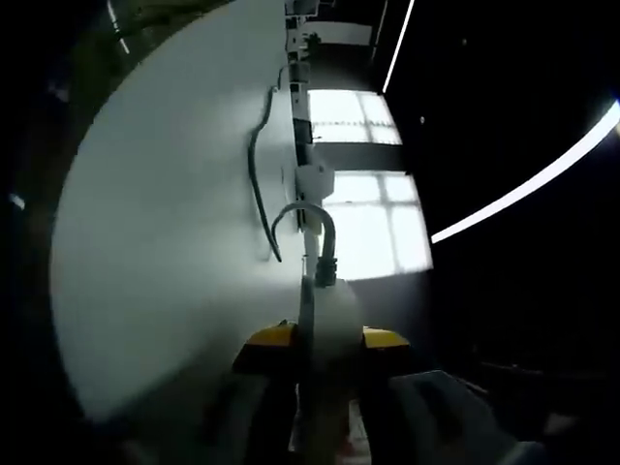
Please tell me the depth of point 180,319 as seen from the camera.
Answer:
around 7.1 cm
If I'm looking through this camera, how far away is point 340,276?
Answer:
around 266.4 cm
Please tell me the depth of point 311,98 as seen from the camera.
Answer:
around 363.2 cm
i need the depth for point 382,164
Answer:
around 317.1 cm
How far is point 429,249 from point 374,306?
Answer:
around 124.9 cm
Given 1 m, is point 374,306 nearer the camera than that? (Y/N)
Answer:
N
